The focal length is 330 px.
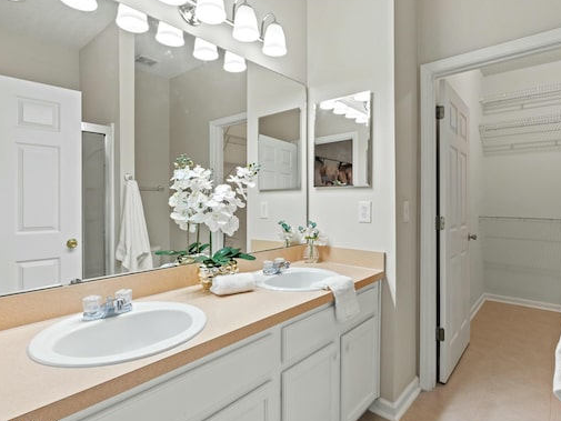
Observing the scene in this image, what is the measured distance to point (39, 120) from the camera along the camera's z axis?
1119 mm

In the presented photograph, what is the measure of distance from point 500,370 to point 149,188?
263 cm

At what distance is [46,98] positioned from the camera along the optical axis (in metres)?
1.13

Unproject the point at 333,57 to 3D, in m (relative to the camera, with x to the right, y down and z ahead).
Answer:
(0.35, -0.98, 2.08)

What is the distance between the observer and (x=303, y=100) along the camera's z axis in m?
2.21

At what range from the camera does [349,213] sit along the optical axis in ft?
6.51

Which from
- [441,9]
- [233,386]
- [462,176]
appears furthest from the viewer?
[462,176]

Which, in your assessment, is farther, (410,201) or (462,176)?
(462,176)

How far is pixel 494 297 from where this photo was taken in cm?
390

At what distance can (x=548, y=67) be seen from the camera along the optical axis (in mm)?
3501

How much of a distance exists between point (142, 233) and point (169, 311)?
383 mm

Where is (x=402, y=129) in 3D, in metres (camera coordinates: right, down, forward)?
(0.72, -0.47, 1.88)

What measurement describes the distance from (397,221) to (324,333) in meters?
0.78

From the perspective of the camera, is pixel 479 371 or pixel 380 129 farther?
pixel 479 371

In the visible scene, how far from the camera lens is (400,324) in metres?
1.87

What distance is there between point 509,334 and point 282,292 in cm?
269

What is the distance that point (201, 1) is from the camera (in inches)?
58.7

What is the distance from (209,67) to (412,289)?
1.75m

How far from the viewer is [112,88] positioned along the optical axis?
4.28 ft

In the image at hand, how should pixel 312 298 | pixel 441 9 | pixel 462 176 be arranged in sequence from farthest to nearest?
pixel 462 176 > pixel 441 9 > pixel 312 298

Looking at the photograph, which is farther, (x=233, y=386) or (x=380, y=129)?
(x=380, y=129)

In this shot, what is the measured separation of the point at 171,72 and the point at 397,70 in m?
1.21

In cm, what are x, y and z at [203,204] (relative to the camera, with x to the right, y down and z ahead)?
(-33, -2, 144)
